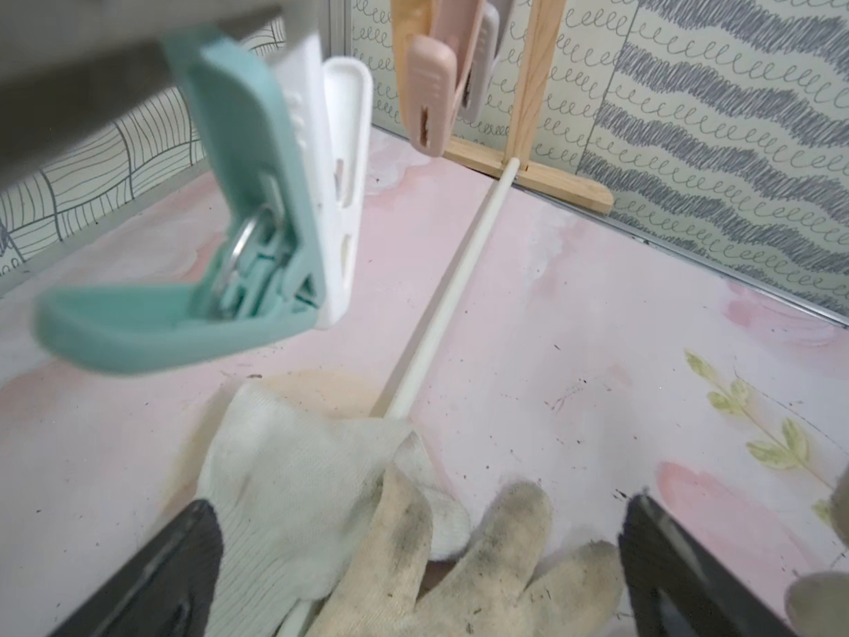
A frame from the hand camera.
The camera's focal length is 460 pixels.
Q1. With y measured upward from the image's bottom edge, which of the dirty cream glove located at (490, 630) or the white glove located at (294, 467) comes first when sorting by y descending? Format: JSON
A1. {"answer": "the white glove"}

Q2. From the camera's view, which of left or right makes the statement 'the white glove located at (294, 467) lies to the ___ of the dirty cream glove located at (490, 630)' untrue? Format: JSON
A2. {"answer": "right"}

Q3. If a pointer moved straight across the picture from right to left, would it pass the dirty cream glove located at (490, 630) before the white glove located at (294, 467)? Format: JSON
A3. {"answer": "yes"}

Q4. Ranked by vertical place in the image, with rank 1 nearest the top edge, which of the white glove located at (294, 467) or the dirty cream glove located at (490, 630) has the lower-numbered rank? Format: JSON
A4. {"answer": "the white glove"}

